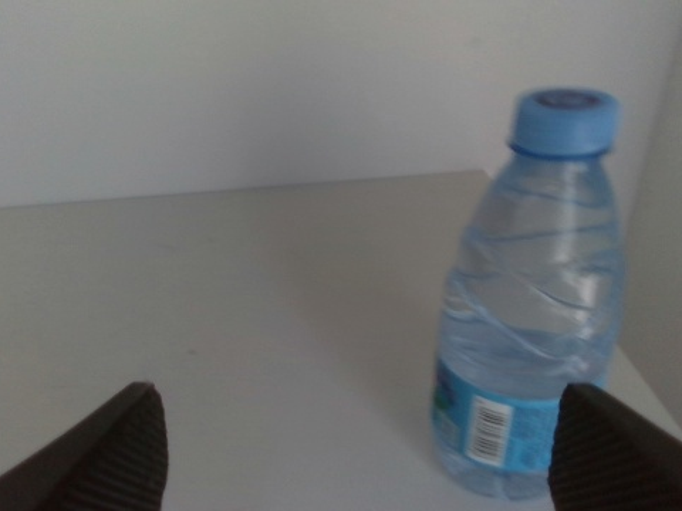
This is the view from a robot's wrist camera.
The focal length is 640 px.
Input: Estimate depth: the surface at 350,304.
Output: 16in
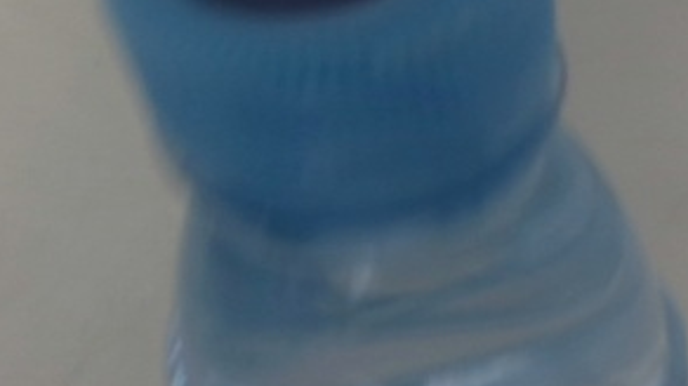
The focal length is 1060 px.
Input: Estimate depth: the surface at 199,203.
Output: 12in
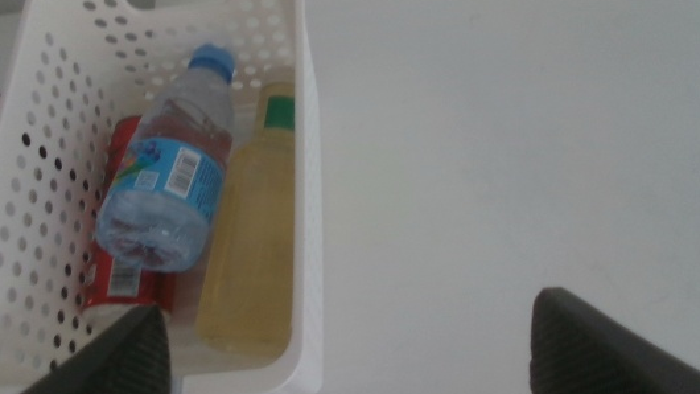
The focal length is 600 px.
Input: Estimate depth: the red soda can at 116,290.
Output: 15in
